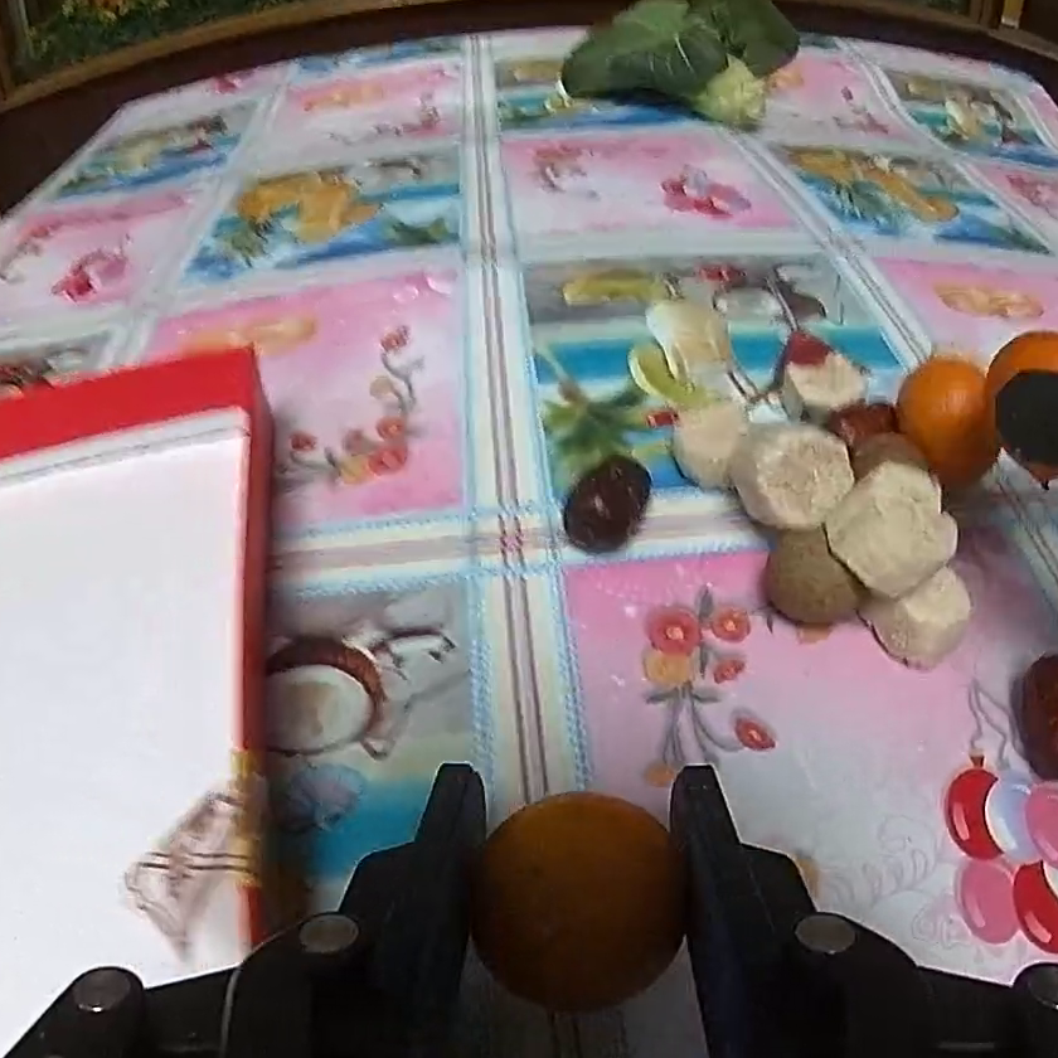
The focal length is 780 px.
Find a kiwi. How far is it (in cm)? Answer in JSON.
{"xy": [806, 569], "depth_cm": 16.2}
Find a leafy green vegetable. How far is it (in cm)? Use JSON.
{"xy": [680, 54], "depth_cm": 37.0}
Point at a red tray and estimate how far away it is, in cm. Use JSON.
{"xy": [251, 488], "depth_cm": 16.6}
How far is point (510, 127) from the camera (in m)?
0.387
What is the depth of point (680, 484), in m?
0.202
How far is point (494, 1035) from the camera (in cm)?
11.9
